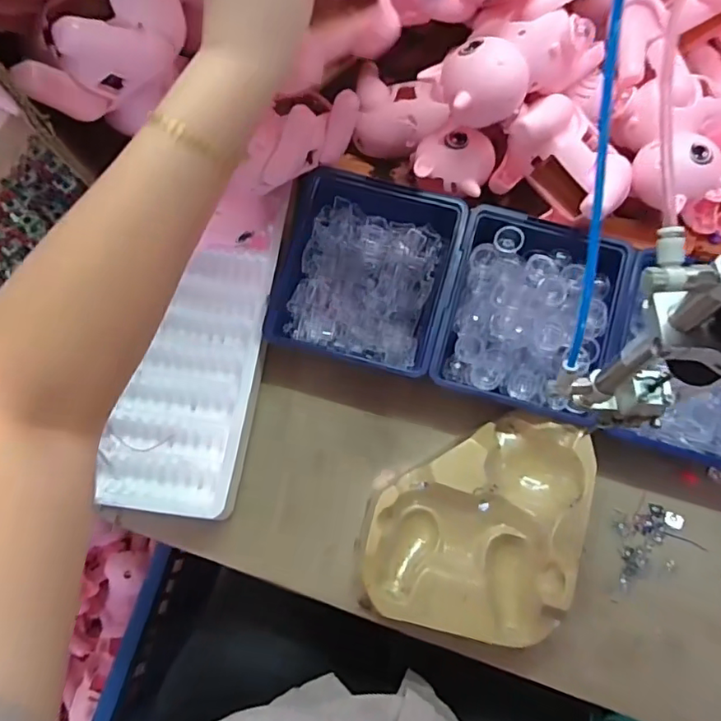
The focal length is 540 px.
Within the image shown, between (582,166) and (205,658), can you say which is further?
(205,658)

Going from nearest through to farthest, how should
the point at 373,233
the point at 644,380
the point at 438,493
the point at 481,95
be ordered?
1. the point at 644,380
2. the point at 481,95
3. the point at 438,493
4. the point at 373,233

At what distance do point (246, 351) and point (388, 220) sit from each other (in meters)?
0.18

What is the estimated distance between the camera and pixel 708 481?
18.70 inches

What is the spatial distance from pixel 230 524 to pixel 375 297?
24.0cm

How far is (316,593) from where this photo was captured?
1.450ft

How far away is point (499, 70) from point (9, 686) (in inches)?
17.85

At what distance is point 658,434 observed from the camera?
17.82 inches

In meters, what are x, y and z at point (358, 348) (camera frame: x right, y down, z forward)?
(-0.002, -0.010, 0.462)

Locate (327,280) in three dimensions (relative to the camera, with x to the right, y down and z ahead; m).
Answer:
(-0.030, -0.073, 0.493)

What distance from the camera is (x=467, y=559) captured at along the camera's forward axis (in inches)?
17.01

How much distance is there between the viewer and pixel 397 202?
49.5 cm

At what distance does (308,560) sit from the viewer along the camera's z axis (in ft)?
1.48

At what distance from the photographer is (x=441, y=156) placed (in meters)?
0.46

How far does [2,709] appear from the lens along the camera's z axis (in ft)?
0.62

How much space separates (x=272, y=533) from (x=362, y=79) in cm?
43.3

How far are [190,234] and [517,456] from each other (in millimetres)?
326

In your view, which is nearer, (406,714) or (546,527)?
(406,714)

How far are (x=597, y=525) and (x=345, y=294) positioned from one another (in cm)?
30.1

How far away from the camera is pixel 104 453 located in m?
0.44

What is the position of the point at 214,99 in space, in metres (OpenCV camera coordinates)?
(-0.068, -0.121, 0.250)

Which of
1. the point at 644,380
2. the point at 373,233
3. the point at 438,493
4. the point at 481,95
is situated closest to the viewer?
the point at 644,380

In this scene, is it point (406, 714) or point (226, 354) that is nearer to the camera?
point (406, 714)
